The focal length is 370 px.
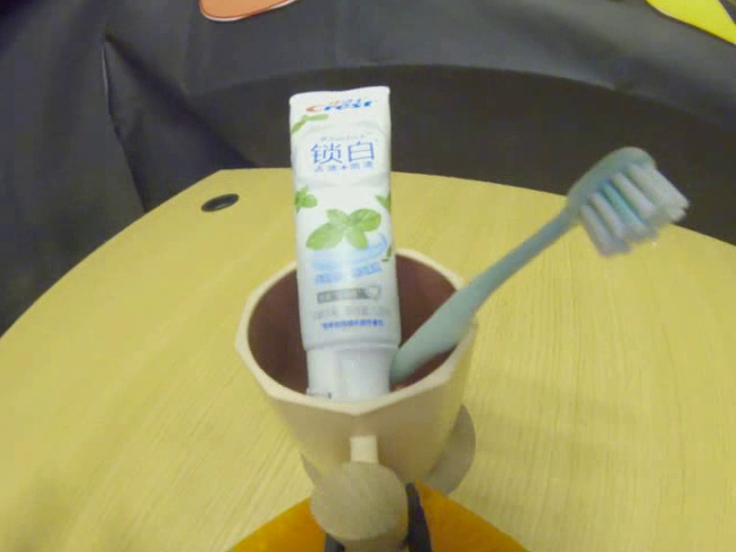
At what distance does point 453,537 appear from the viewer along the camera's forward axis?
0.076 metres

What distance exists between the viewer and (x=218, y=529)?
0.426 ft

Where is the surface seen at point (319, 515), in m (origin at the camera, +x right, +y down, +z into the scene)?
(-0.012, 0.063, 0.068)

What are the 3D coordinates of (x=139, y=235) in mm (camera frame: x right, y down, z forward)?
(-317, -77, 432)

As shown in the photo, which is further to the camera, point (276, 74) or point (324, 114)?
point (276, 74)

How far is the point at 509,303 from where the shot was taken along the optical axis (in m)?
0.258

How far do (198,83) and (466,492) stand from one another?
66.1 cm

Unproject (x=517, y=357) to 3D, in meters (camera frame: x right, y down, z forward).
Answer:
(0.097, 0.057, 0.215)

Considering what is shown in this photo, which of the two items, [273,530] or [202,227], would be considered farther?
[202,227]

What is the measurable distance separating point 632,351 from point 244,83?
58.5 cm

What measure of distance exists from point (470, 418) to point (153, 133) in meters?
0.735

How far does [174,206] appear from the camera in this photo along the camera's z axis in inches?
19.81

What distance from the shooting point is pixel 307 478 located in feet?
0.514

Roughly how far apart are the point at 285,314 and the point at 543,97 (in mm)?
394

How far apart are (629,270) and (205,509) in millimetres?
400

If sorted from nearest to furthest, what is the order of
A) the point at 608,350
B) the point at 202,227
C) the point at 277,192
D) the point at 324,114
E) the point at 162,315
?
the point at 324,114 → the point at 608,350 → the point at 162,315 → the point at 202,227 → the point at 277,192

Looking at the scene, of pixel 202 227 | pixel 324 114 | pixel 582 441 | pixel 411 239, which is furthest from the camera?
pixel 202 227

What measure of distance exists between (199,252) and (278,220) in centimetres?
9.8

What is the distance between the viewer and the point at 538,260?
30.3 centimetres

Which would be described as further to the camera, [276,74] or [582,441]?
[276,74]

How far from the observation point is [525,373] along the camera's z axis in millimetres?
203

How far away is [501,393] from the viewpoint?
0.632 feet

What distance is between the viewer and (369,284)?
0.388 feet
